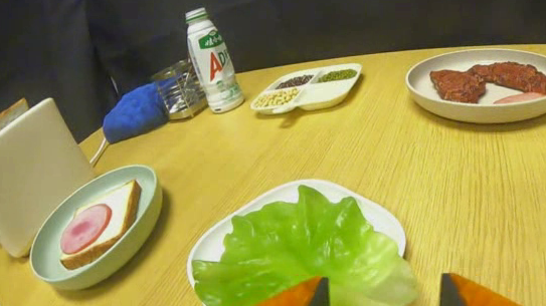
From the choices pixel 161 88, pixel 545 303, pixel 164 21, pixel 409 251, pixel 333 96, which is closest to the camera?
pixel 545 303

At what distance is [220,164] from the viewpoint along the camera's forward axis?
0.445 meters

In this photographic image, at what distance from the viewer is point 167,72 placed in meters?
0.680

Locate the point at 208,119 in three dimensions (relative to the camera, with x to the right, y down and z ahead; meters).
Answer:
(-0.130, -0.072, 0.643)

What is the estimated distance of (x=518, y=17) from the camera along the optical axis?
44.5 cm

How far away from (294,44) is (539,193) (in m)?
0.734

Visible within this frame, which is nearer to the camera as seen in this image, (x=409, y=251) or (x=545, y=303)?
(x=545, y=303)

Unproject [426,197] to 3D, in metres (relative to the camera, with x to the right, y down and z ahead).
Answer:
(0.125, 0.043, 0.247)

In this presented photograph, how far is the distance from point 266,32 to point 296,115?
45.7cm

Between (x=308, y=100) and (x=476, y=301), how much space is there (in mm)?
427

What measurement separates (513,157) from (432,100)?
116 millimetres

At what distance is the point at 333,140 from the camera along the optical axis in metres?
0.388

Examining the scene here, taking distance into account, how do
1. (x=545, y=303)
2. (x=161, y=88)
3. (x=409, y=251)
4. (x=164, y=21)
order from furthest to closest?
(x=164, y=21), (x=161, y=88), (x=409, y=251), (x=545, y=303)

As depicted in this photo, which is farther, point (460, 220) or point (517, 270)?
point (460, 220)

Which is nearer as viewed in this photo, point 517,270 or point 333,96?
point 517,270

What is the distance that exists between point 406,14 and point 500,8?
20.3 centimetres

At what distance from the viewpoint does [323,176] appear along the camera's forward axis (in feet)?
1.091

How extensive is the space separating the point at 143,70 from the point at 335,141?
3.497 ft

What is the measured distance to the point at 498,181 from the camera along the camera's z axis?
0.225 m

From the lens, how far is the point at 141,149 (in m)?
0.645

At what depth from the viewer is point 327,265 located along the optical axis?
16.1cm

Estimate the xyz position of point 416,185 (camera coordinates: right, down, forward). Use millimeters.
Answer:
(123, 33, 265)

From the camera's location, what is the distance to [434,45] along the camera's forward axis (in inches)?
23.44
